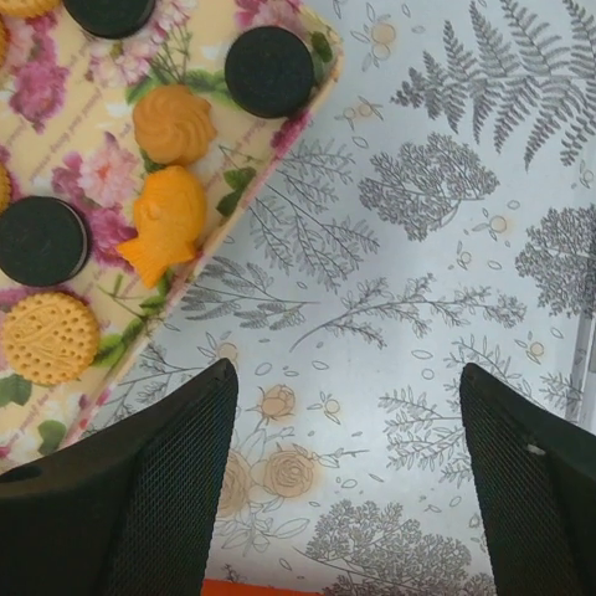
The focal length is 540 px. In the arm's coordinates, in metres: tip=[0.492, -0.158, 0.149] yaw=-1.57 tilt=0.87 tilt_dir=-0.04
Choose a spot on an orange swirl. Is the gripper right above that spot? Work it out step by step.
Orange swirl: pixel (170, 114)
Where the gripper would land: (340, 337)
Error right in the picture ≈ -0.087 m
Error up in the picture ≈ 0.114 m
Picture right, in the arm's axes = (cos(yaw), sin(yaw)) = (cos(-1.57), sin(-1.57)) = (0.001, -1.000)
Picture up, in the arm's axes = (-sin(yaw), cos(yaw)) = (1.000, 0.001)
Move = error right × picture right + error up × picture up = -0.087 × (0.001, -1.000) + 0.114 × (1.000, 0.001) = (0.114, 0.087) m
Goal = tip + move = (0.492, -0.158) + (0.114, 0.087) = (0.606, -0.071) m
Distance to move = √(0.114² + 0.087²) = 0.143 m
Lined up (within 0.02 m)? 0.143 ≥ 0.02, so no
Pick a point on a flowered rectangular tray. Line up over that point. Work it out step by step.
Flowered rectangular tray: pixel (50, 112)
Where the gripper would land: (340, 337)
Error right in the picture ≈ -0.154 m
Error up in the picture ≈ 0.118 m
Picture right, in the arm's axes = (cos(yaw), sin(yaw)) = (cos(-1.57), sin(-1.57)) = (0.001, -1.000)
Picture up, in the arm's axes = (-sin(yaw), cos(yaw)) = (1.000, 0.001)
Move = error right × picture right + error up × picture up = -0.154 × (0.001, -1.000) + 0.118 × (1.000, 0.001) = (0.118, 0.154) m
Goal = tip + move = (0.492, -0.158) + (0.118, 0.154) = (0.610, -0.004) m
Distance to move = √(0.118² + 0.154²) = 0.194 m
Lined up before moving (within 0.02 m)? 0.194 ≥ 0.02, so no
